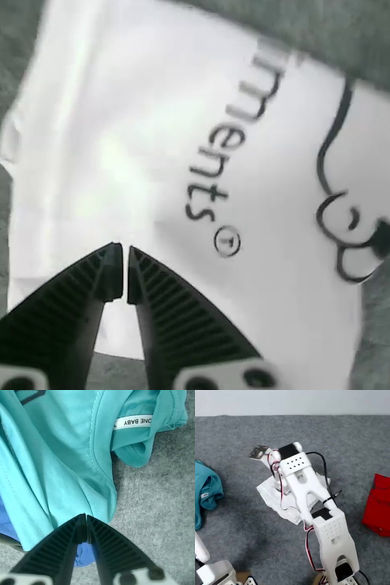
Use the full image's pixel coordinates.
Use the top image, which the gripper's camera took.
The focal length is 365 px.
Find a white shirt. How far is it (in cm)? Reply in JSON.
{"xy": [148, 146], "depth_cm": 15.0}
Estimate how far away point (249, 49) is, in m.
0.140
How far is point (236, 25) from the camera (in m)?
0.137
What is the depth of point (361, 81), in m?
0.144
